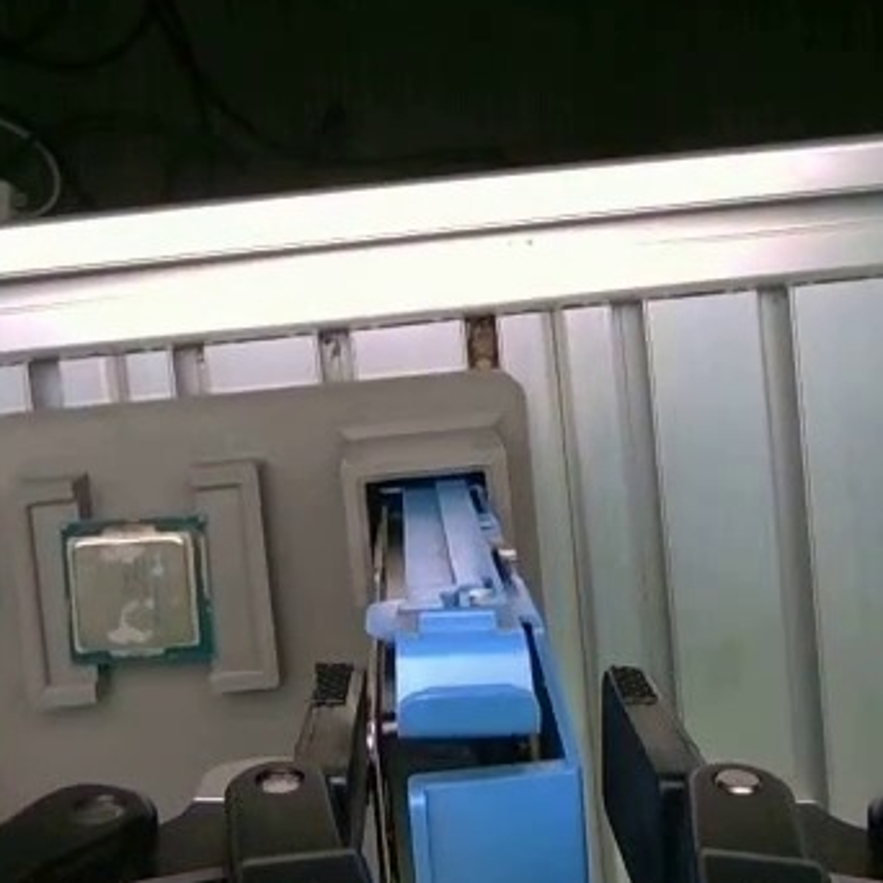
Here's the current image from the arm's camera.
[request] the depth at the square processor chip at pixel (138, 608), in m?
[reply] 0.259 metres
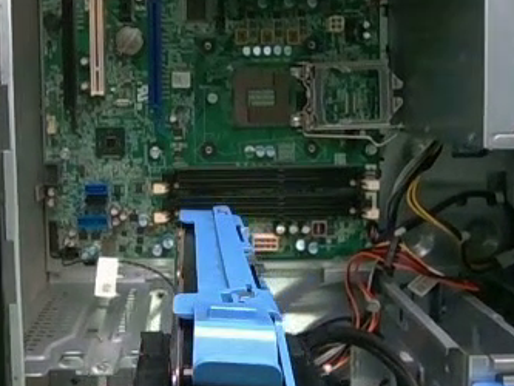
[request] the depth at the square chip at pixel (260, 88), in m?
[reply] 0.441 metres
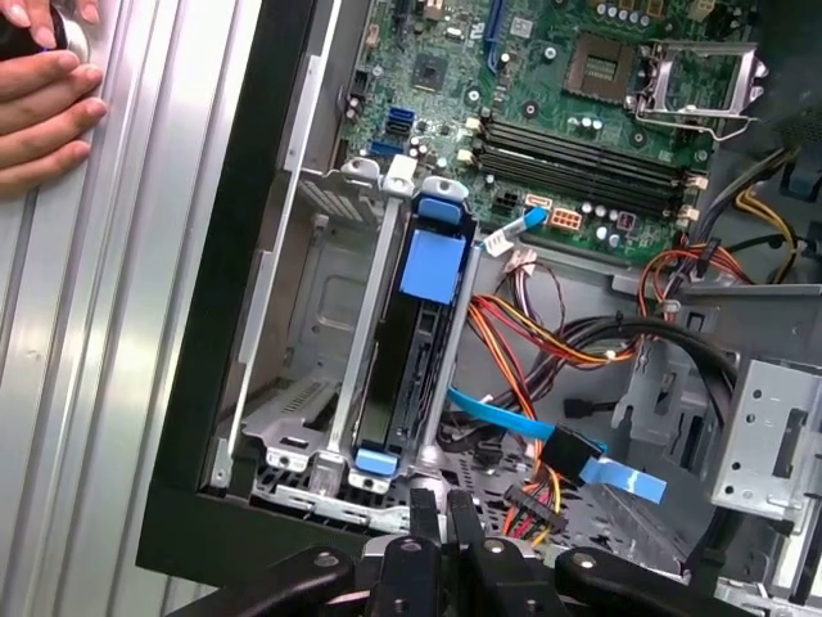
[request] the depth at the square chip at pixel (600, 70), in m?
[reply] 0.335 metres
